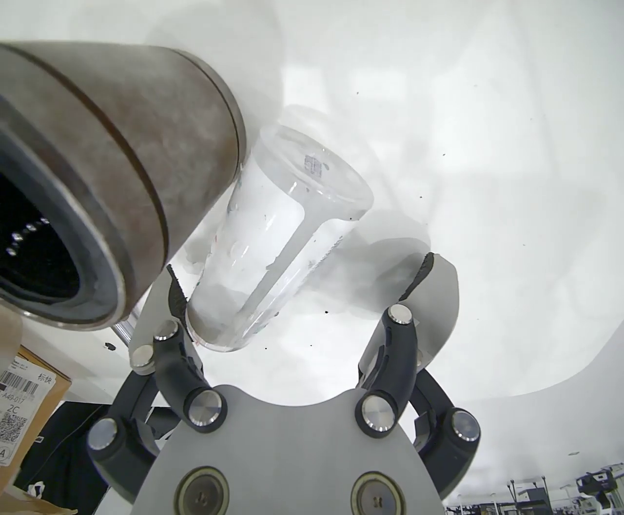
Operator: How far off is the spot at pixel (277, 122) from whoever took this picture in cm? Reply in plain English.
Robot: 8.0 centimeters from the camera.
Operator: depth of the spot at pixel (400, 310)
Report lengths in cm. Reply in plain English.
Robot: The camera is 8.3 centimeters from the spot at pixel (400, 310).
Operator: How far off is the spot at pixel (66, 461) from whoever took this picture in cm? Reply in plain English.
Robot: Roughly 71.6 centimeters from the viewpoint.
Operator: Looking at this photo, what's the depth of the spot at pixel (224, 173) in cm? Reply in plain English.
Robot: Roughly 6.7 centimeters.
Operator: I need to know which of the spot at pixel (182, 173) and the spot at pixel (254, 41) is farther from the camera. Reply in plain English.
Robot: The spot at pixel (254, 41) is further.
